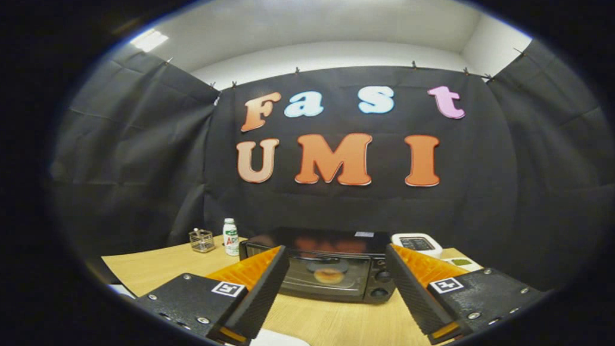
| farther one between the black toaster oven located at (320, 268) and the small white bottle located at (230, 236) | The small white bottle |
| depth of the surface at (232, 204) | 109.4 cm |
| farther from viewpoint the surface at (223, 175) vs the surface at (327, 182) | The surface at (223, 175) |
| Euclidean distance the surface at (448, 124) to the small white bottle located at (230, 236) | 113.3 cm |
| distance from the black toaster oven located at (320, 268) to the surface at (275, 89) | 110.9 cm |
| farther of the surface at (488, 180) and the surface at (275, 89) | The surface at (275, 89) |
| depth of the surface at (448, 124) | 71.2 cm |
